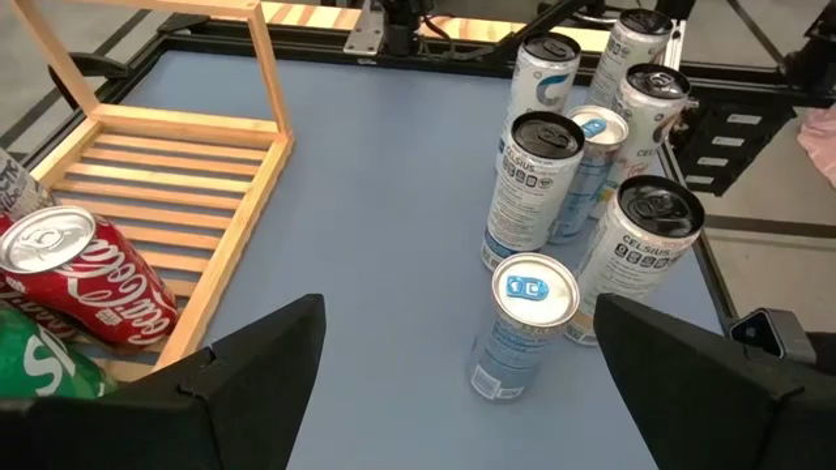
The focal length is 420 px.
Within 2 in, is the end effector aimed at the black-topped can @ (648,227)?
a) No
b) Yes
a
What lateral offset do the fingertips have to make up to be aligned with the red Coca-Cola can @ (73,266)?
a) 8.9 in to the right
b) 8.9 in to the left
b
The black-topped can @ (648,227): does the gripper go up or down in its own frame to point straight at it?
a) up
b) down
b
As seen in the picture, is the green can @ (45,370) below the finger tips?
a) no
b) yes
b
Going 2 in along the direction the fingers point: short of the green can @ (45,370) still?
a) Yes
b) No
a
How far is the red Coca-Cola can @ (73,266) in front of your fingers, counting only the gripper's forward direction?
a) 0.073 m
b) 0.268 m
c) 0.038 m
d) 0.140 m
d
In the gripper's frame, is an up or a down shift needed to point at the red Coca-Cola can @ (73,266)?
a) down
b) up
a
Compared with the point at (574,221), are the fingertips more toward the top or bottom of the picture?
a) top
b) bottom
b
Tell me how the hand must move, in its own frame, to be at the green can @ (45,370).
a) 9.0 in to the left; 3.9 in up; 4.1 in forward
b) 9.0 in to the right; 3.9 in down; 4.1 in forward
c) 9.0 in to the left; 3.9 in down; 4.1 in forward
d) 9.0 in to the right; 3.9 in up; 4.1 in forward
c
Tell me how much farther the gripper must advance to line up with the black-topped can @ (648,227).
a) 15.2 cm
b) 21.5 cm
a
